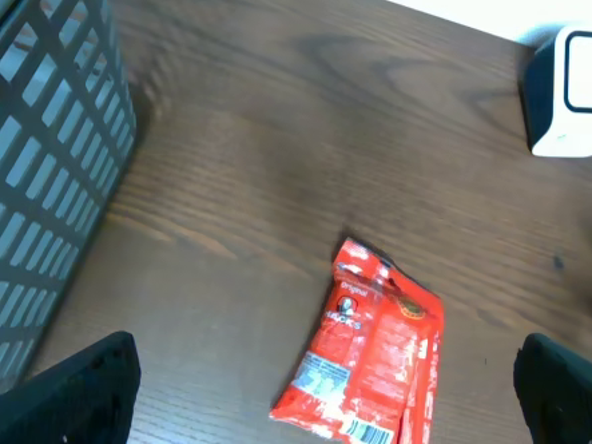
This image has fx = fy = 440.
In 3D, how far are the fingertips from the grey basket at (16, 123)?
Something like 192 mm.
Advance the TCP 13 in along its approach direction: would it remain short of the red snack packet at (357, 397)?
No.
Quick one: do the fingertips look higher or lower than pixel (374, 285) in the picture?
In the picture, the fingertips appear lower than pixel (374, 285).
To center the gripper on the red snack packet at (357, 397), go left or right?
Right, I think.
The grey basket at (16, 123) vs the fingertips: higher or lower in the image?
In the image, the grey basket at (16, 123) appears higher than the fingertips.
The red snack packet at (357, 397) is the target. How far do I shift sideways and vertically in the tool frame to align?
It's 28 mm right and 232 mm down in the gripper's frame.
